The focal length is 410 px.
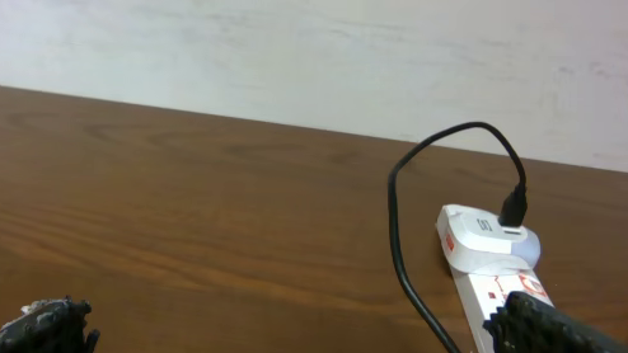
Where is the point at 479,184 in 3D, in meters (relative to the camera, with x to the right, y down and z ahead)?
(0.202, 0.011, 0.522)

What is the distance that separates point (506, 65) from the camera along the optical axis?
1.877ft

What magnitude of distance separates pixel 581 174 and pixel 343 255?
1.312 ft

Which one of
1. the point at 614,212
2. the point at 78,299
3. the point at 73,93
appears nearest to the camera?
the point at 78,299

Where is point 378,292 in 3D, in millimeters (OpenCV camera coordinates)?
(52, 95, 340)

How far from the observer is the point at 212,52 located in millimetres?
583

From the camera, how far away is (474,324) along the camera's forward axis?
0.316m

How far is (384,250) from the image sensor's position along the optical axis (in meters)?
0.389

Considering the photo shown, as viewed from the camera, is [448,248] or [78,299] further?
[448,248]

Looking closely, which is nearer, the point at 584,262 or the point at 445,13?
the point at 584,262

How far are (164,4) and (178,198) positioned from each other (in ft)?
0.978

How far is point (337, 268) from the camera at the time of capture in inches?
14.17

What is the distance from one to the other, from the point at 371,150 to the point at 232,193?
0.223 metres

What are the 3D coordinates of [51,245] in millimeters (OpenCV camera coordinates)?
(-227, 60, 338)

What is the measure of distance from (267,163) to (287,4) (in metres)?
0.216

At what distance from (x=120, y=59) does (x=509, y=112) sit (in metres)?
0.567

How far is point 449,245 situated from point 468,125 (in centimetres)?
31.0

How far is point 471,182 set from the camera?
0.526m

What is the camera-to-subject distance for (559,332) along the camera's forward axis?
7.5 centimetres

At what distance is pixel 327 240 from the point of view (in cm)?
39.2

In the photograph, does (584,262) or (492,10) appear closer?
(584,262)

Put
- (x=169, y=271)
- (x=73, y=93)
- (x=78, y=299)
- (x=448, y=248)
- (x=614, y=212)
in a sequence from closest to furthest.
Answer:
(x=78, y=299), (x=169, y=271), (x=448, y=248), (x=614, y=212), (x=73, y=93)

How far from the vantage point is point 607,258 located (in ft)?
1.387
